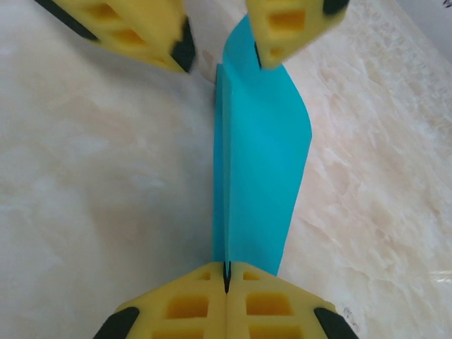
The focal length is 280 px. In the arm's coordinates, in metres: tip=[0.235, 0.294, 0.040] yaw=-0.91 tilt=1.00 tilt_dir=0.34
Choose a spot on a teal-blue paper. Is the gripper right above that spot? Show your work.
Teal-blue paper: at (263, 125)
Going straight down, the gripper lands at: (192, 285)
Offset right in the picture ≈ 0.036 m
Offset up in the picture ≈ 0.091 m
Picture right, in the arm's axes = (cos(yaw), sin(yaw)) = (cos(-0.91), sin(-0.91)) = (0.614, -0.790)
Picture up, in the arm's axes = (-sin(yaw), cos(yaw)) = (0.790, 0.614)
Move = offset right * picture right + offset up * picture up = 0.036 * (0.614, -0.790) + 0.091 * (0.790, 0.614) = (0.094, 0.027) m
New position = tip + move = (0.235, 0.294) + (0.094, 0.027) = (0.329, 0.321) m
Distance to move = sqrt(0.094^2 + 0.027^2) = 0.098 m
Lined up (within 0.02 m)? 0.098 >= 0.02, so no
